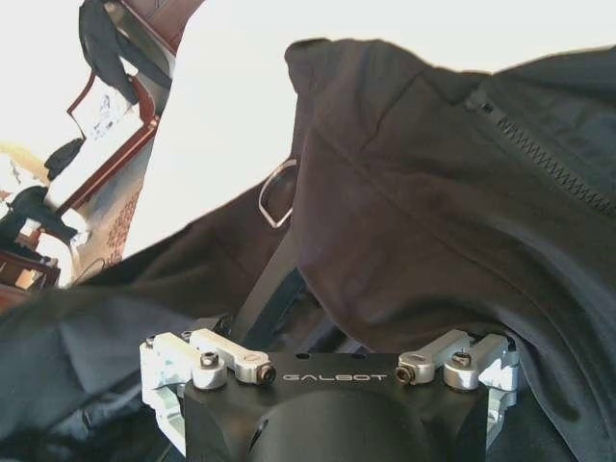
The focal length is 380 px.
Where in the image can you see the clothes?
(433, 192)

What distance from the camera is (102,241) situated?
2.81 meters

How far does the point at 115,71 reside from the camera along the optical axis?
240.4 cm

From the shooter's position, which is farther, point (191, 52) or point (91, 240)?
point (91, 240)

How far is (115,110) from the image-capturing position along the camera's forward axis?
268.8 centimetres

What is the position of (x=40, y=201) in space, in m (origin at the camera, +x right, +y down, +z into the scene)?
(-2.149, -0.260, 3.050)

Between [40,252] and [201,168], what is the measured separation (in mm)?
4041

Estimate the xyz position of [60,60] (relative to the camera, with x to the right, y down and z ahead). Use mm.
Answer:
(-1984, -1411, 3036)

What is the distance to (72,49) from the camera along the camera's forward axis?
3.00 meters

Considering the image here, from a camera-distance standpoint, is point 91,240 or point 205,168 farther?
point 91,240

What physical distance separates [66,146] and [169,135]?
11.268 ft

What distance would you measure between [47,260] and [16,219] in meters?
0.41

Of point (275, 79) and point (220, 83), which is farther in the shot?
point (220, 83)

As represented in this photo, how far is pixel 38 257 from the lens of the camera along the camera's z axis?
10.470 ft

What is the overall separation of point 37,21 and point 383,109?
367.3cm

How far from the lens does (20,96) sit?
318.7 centimetres

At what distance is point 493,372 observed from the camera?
151 mm

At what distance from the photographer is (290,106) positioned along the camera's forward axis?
0.42m
